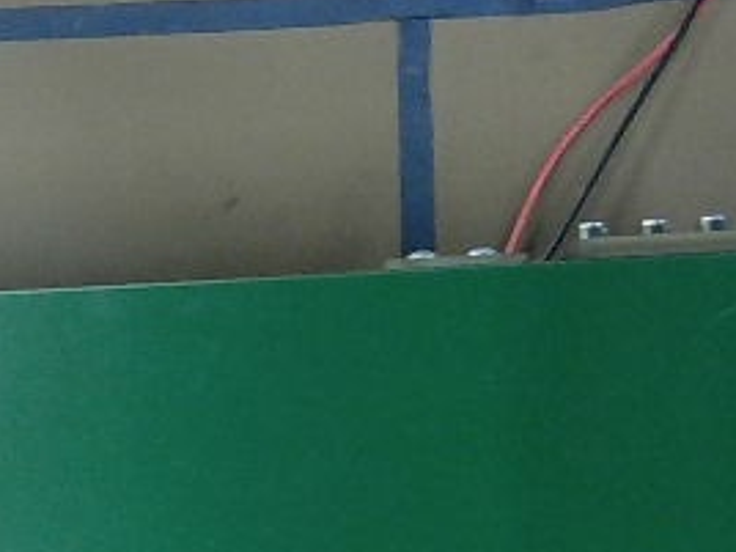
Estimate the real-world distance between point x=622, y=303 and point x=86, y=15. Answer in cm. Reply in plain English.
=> Somewhere around 18.4 cm.
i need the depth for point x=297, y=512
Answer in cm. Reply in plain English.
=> Depth: 30.1 cm.
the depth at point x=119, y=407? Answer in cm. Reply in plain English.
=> Estimated at 30.2 cm.
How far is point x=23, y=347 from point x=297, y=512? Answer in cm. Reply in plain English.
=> Straight line: 7.8 cm.
